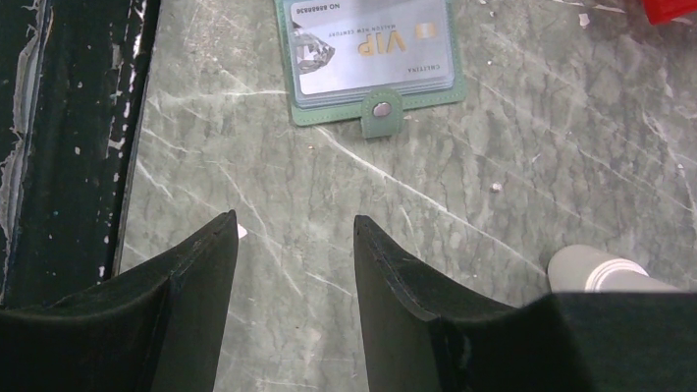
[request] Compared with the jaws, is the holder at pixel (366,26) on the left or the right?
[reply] For the holder at pixel (366,26), it's right.
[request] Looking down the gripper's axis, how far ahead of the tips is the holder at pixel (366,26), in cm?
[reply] 14.0 cm more.
